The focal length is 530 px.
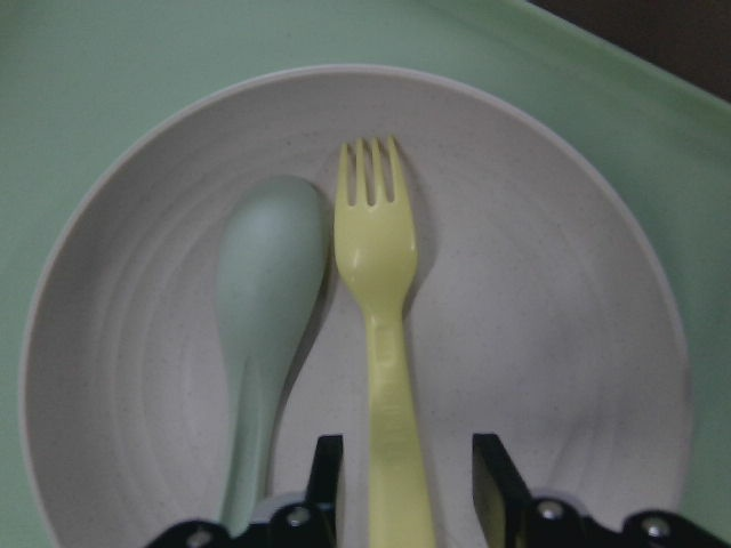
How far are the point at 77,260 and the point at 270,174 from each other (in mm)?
67

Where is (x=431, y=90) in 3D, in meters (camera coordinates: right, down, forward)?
(0.019, -0.055, 0.158)

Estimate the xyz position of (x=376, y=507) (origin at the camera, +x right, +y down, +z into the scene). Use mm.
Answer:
(3, 75, 173)

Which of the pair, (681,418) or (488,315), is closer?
(681,418)

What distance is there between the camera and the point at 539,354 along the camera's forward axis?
0.175m

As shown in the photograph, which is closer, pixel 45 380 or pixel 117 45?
pixel 45 380

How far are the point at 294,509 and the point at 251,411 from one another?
0.217ft

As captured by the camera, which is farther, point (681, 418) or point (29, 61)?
point (29, 61)

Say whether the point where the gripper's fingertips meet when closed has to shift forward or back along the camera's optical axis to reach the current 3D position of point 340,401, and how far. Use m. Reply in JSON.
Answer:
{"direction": "forward", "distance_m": 0.020}

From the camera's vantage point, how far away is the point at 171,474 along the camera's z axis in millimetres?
182

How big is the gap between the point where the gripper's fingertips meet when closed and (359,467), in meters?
0.026

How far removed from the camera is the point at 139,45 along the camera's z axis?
7.52 inches

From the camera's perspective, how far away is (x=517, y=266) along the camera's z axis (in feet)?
0.577

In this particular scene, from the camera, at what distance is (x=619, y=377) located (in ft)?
0.541

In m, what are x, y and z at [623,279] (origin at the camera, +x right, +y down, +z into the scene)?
(0.077, 0.001, 0.159)

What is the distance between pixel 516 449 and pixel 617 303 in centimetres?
5.8

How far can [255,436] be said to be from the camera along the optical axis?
176mm

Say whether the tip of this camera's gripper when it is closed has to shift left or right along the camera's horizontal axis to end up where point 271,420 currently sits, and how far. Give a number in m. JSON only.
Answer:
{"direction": "left", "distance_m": 0.044}

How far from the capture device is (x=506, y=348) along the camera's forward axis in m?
0.177

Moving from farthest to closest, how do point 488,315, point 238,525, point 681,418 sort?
1. point 488,315
2. point 681,418
3. point 238,525

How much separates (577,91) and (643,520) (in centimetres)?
13.5

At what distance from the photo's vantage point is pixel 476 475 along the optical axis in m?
0.142

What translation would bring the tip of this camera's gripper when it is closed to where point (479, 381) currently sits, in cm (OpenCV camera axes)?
(2.5, -2.2, 1.8)

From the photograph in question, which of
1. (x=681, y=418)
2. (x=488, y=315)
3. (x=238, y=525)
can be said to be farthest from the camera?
(x=488, y=315)

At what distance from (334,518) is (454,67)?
14.7cm

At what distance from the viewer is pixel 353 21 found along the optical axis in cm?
18.6

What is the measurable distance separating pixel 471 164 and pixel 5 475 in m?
0.199
